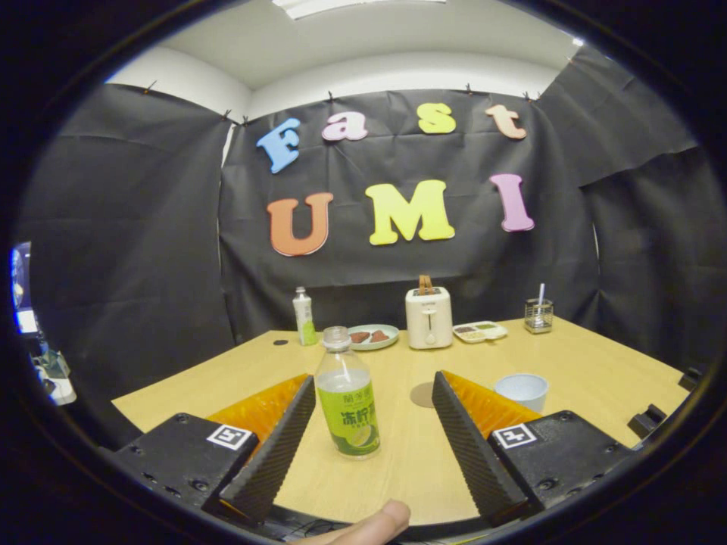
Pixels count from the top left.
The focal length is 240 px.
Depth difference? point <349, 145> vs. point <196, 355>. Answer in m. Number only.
0.210
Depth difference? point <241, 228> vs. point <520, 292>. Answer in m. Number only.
0.157
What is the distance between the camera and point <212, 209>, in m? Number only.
0.966
